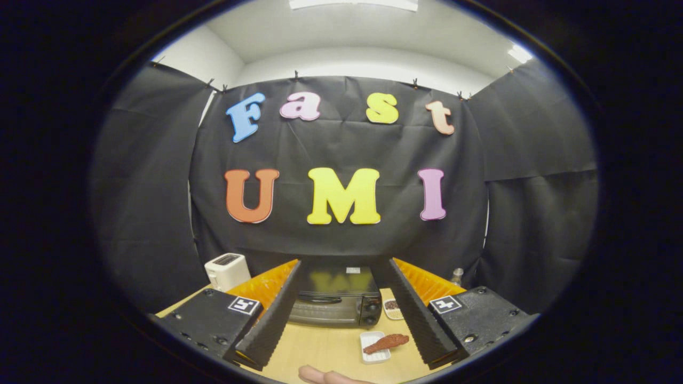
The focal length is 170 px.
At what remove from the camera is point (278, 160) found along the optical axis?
2.534 feet

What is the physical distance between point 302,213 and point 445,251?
0.775 m

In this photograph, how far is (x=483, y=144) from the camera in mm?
790

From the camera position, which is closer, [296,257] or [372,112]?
[296,257]

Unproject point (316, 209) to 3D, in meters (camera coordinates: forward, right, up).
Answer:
(0.772, -0.137, -0.076)

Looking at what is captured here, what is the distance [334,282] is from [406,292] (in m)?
0.432

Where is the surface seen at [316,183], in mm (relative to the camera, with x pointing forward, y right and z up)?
(785, -137, 58)

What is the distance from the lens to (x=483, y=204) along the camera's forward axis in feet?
2.561

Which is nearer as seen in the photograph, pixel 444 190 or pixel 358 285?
pixel 358 285

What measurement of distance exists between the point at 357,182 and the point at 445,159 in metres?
0.514

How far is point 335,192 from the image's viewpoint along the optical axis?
787mm

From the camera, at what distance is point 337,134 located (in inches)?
31.78

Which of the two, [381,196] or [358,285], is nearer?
[358,285]

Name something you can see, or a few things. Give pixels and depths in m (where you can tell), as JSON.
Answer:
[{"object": "white pop-up toaster", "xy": [227, 270], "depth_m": 0.470}, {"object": "small glass bottle", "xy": [458, 277]}, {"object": "light wooden table", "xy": [326, 349]}, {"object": "small white rectangular dish", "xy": [377, 358]}, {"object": "toaster oven", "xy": [334, 304]}]

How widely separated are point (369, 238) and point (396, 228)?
5.45 inches

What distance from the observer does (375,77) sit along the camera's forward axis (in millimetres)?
885

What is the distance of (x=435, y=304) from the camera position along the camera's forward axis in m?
0.061

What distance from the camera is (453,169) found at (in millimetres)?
799
